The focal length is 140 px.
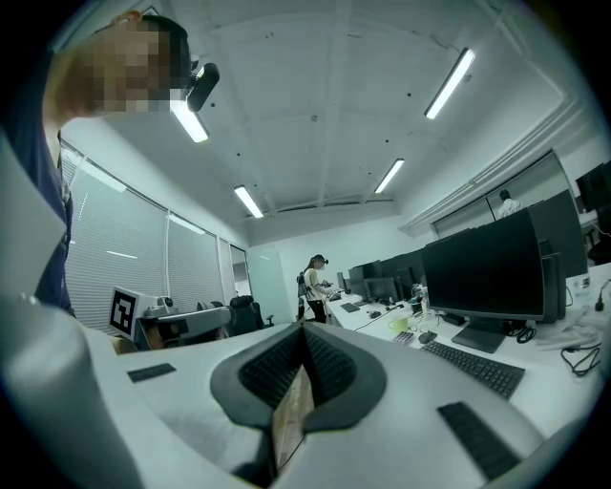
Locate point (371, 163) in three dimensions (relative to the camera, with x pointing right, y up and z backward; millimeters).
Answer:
(1600, 2058, -3039)

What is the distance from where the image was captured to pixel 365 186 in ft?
13.189

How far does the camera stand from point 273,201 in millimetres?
4024

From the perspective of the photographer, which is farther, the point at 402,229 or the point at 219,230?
the point at 402,229

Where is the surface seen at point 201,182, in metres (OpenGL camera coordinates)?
(-1.971, 1.240, -2.246)

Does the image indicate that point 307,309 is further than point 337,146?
Yes

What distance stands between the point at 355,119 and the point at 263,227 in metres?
3.597

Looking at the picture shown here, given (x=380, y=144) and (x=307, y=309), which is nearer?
(x=380, y=144)

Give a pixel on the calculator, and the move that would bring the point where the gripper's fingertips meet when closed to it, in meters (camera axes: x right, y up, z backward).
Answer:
[403,339], offset (0.473, -0.384, -0.438)

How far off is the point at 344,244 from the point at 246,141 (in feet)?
11.321

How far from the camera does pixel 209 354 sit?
4.9 centimetres

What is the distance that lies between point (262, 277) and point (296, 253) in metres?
1.177

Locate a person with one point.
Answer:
(314, 281)

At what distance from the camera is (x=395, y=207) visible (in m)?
4.523

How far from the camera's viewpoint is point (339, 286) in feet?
8.951

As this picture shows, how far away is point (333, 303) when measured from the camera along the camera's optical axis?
206.4 centimetres

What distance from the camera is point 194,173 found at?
202.8cm

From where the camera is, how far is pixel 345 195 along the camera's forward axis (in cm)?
395.4

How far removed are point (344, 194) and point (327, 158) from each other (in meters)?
1.897
